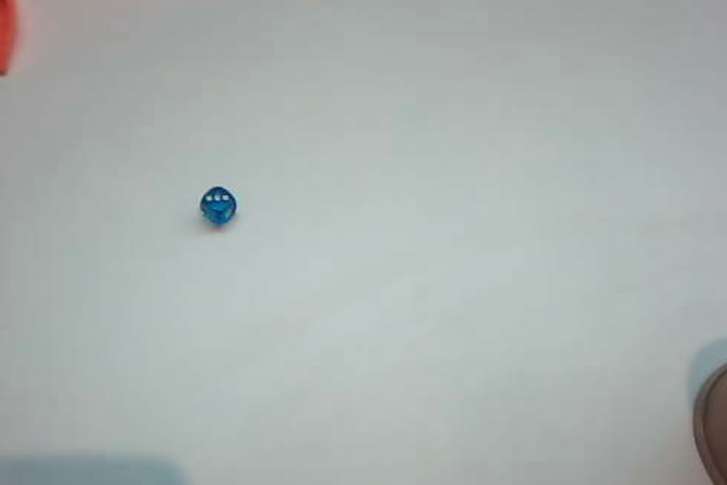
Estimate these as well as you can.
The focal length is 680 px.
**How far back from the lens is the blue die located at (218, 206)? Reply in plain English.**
The depth of the blue die located at (218, 206) is 28.0 cm.

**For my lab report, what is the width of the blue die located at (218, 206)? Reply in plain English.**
The true width of the blue die located at (218, 206) is 1.6 cm.

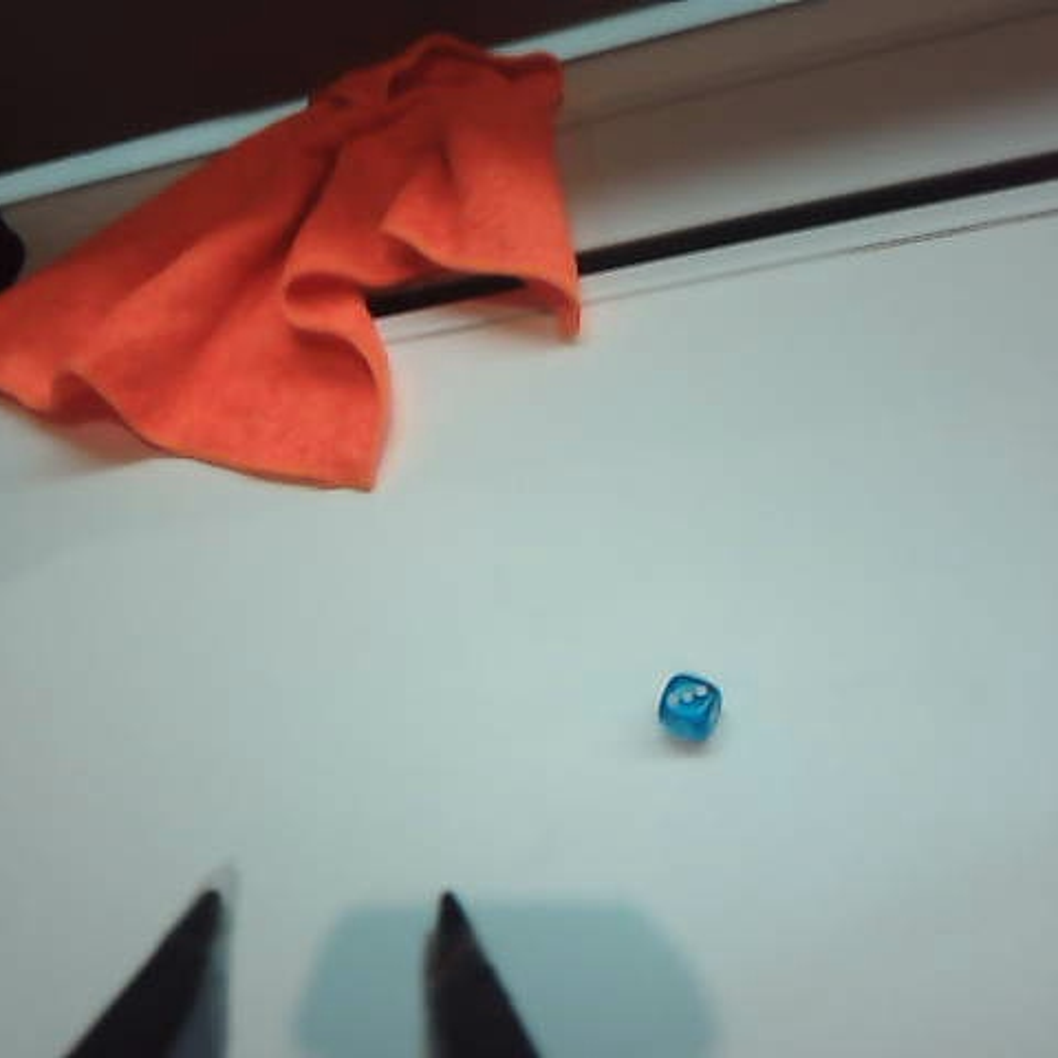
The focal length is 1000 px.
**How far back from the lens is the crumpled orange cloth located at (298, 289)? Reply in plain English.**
The depth of the crumpled orange cloth located at (298, 289) is 35.2 cm.

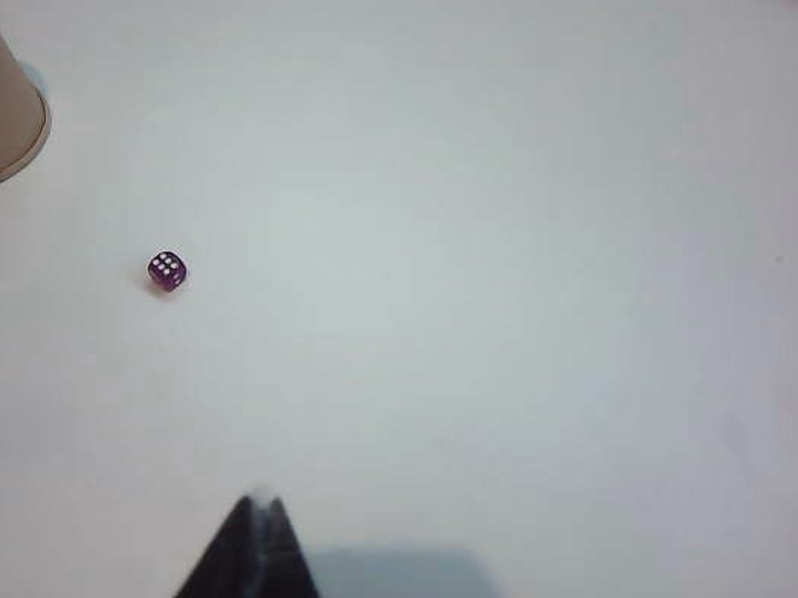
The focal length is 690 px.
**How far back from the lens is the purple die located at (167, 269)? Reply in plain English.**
The depth of the purple die located at (167, 269) is 29.0 cm.

